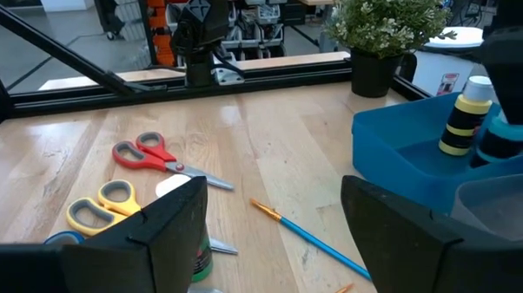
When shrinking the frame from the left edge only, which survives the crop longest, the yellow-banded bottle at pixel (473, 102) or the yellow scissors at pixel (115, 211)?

The yellow-banded bottle.

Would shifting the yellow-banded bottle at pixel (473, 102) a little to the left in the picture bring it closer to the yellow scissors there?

Yes.

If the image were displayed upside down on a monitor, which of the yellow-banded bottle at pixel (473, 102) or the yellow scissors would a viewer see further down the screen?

The yellow-banded bottle.

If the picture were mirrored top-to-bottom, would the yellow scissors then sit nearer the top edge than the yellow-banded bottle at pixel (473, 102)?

Yes.

